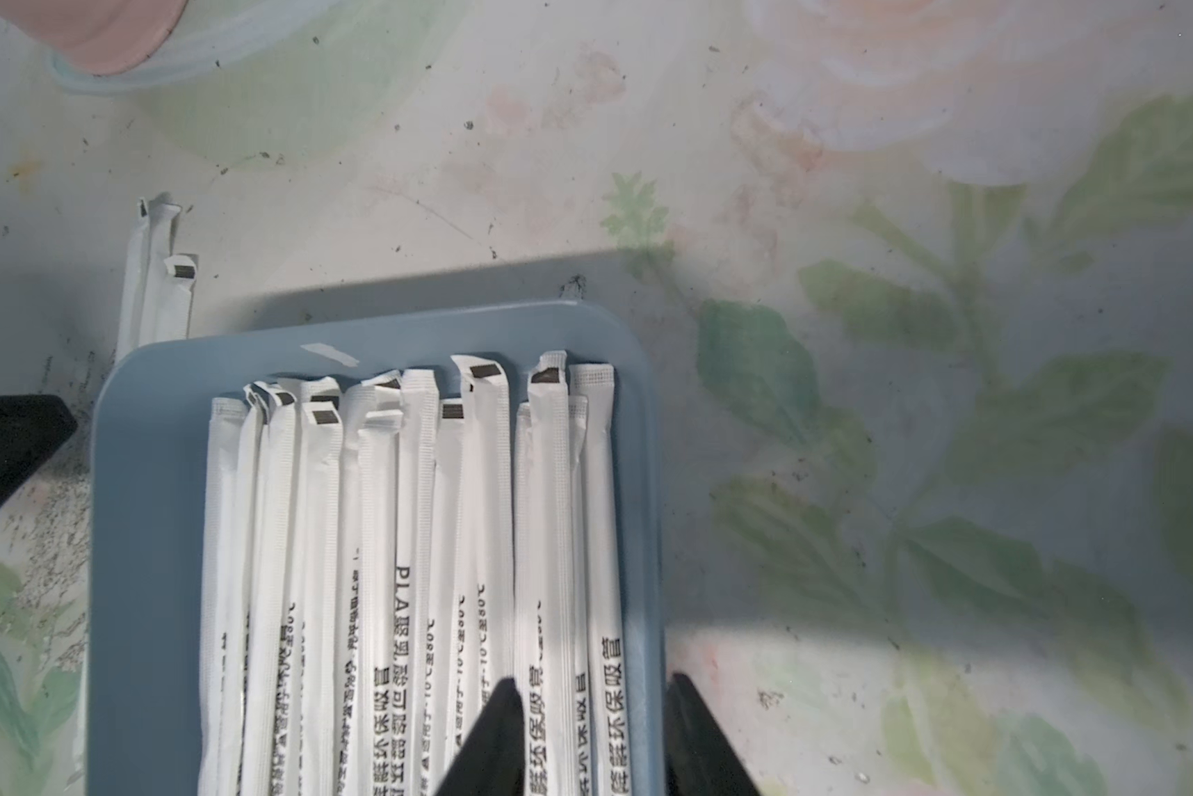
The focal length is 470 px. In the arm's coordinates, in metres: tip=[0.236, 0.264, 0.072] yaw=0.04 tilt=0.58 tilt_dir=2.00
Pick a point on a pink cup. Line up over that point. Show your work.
Pink cup: at (104, 30)
Going straight down, the gripper lands at: (628, 606)
Error right in the picture: about -0.224 m
Error up in the picture: about 0.216 m
Picture right, in the arm's axes = (cos(yaw), sin(yaw)) = (cos(0.04), sin(0.04)) = (0.999, 0.040)
Picture up, in the arm's axes = (-sin(yaw), cos(yaw)) = (-0.040, 0.999)
Move = error right * picture right + error up * picture up = -0.224 * (0.999, 0.040) + 0.216 * (-0.040, 0.999) = (-0.232, 0.207) m
Target = tip + move = (0.236, 0.264) + (-0.232, 0.207) = (0.004, 0.471) m
Distance to move = sqrt((-0.232)^2 + 0.207^2) = 0.311 m
Lined up already (within 0.02 m)? 0.311 >= 0.02, so no
